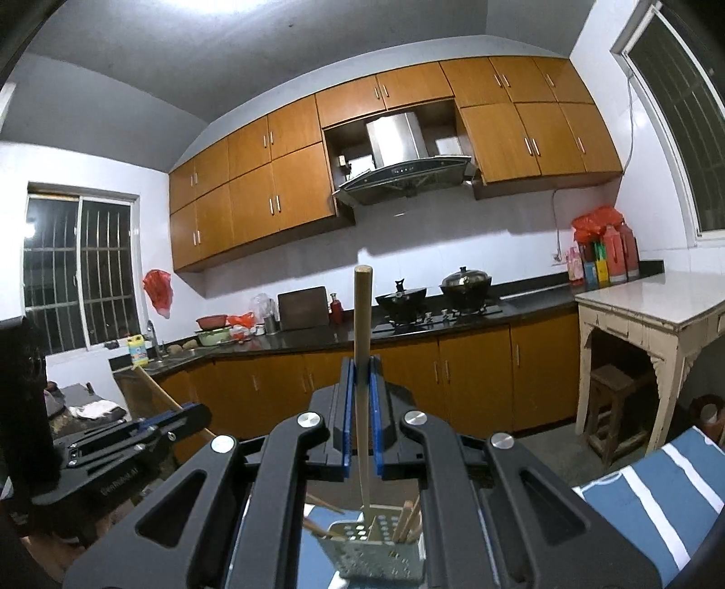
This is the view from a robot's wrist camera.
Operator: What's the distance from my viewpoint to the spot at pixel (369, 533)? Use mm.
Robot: 275 mm.
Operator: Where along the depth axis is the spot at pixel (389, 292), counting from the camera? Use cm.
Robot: 200.4 cm.
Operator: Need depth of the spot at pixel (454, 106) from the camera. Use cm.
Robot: 148.3 cm.
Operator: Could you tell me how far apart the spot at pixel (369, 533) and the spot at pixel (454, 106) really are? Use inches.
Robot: 81.8 in.
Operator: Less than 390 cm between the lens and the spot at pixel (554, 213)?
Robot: Yes.
